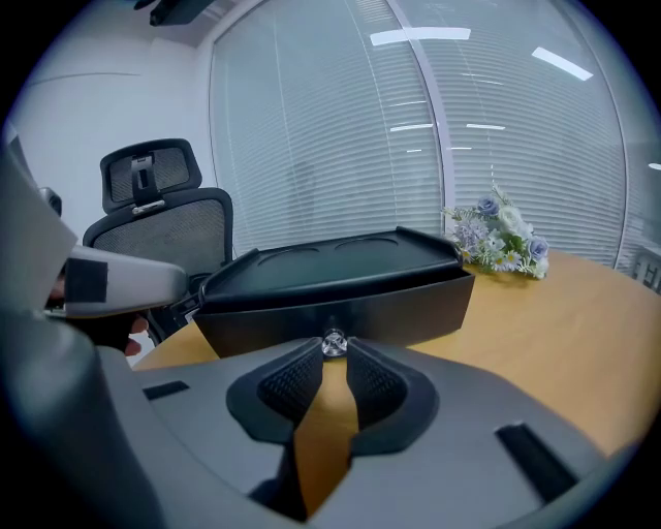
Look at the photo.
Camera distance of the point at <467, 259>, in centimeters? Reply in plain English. The distance between the lens and the point at <467, 259> is 22.9 cm.
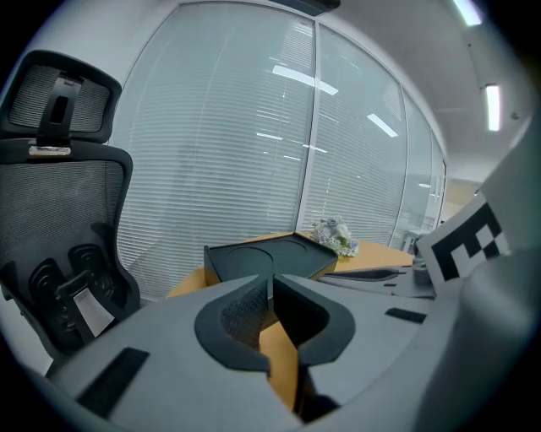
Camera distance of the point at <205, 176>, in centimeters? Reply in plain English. The distance between the lens and the point at <205, 176> is 51.7 cm.
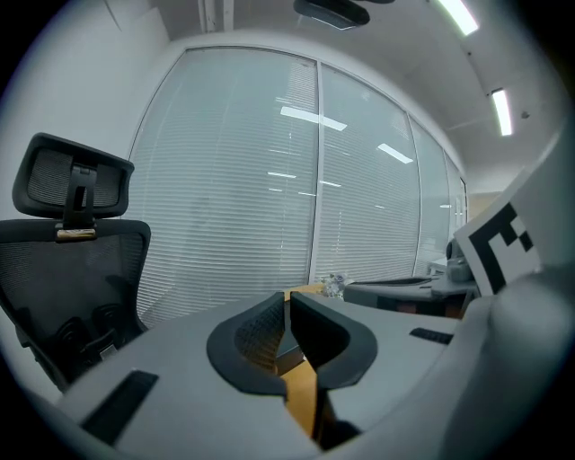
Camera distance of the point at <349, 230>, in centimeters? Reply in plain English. The distance between the lens and the point at <349, 230> is 75.8 cm.
